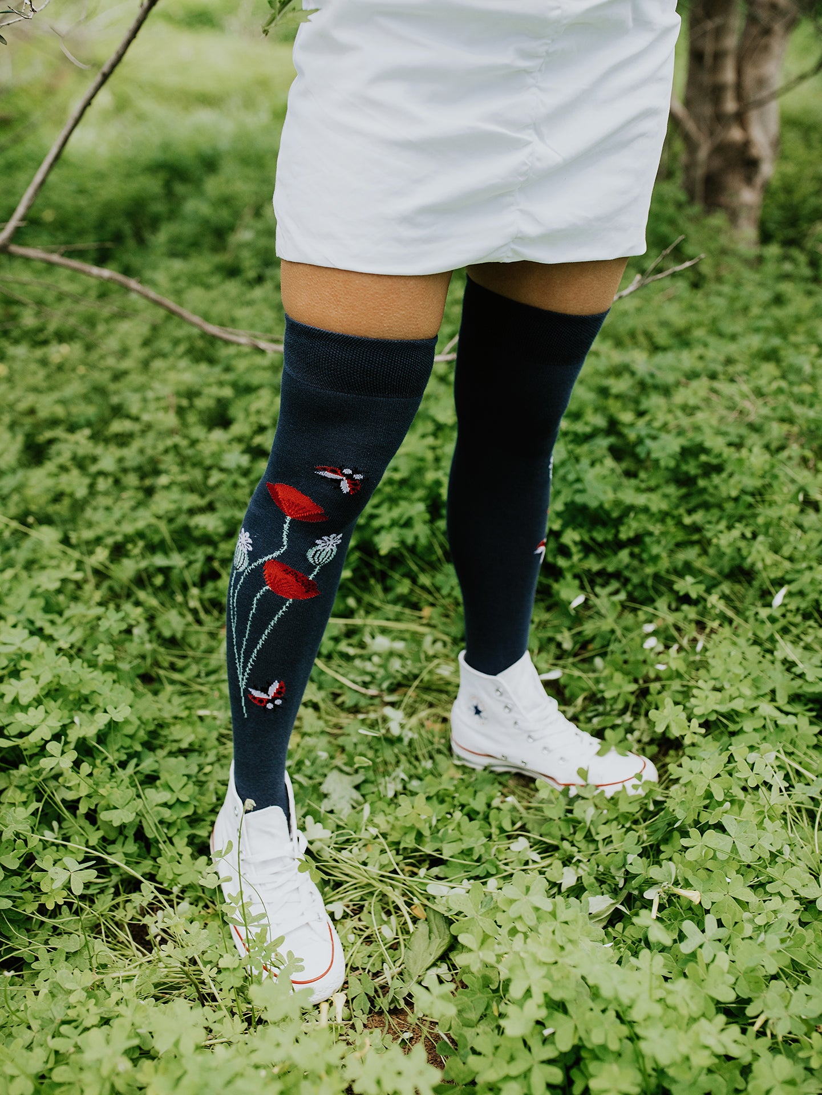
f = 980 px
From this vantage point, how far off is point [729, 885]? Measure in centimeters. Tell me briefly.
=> Somewhere near 104.7 cm.
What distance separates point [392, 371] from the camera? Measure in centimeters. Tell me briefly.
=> Maybe 95.3 cm.
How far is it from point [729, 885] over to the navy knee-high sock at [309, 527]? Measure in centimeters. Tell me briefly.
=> Just about 59.0 cm.
